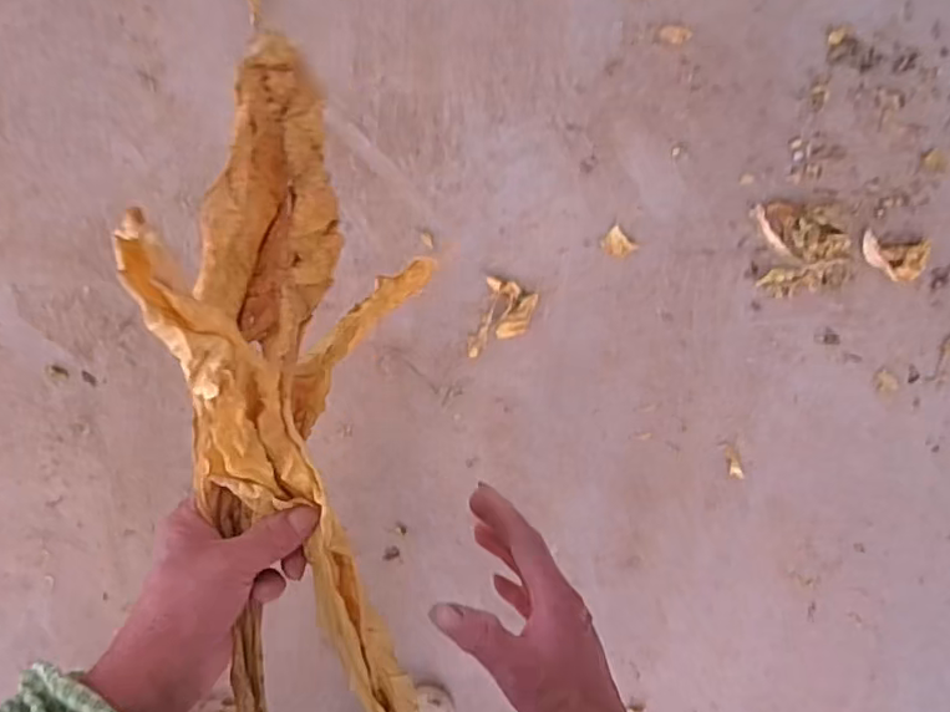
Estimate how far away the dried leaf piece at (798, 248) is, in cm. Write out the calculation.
Edge pixels: (765, 246), (855, 246)
True size ≈ 13.3 cm
Size in the image = 855 - 765 = 90 px
Focal length ≈ 720 px
Depth = focal length × true size / size in the image = 720 × 13.3 / 90 = 106.4 cm
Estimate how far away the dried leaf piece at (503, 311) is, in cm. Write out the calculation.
Edge pixels: (499, 276), (476, 358)
True size ≈ 12.0 cm
Size in the image = √((499 - 476)² + (358 - 276)²) = 85 px
Depth = focal length × true size / size in the image = 720 × 12.0 / 85 = 101.6 cm
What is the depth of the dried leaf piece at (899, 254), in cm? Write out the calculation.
Edge pixels: (860, 247), (929, 261)
True size ≈ 10.5 cm
Size in the image = √((929 - 860)² + (261 - 247)²) = 70 px
Depth = focal length × true size / size in the image = 720 × 10.5 / 70 = 108.0 cm
